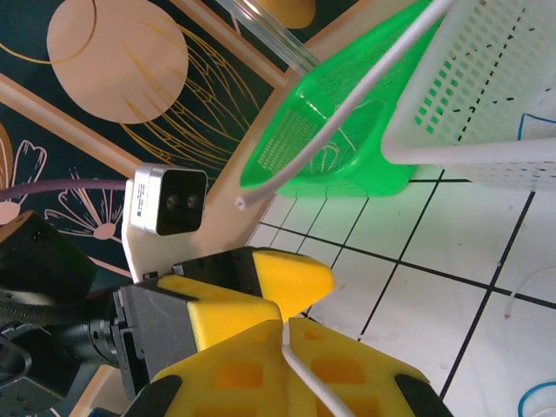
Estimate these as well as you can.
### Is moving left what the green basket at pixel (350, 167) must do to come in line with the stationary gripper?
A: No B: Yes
B: Yes

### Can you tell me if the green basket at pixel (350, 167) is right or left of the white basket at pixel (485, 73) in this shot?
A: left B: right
A: left

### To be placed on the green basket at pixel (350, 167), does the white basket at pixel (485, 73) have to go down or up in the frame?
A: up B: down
B: down

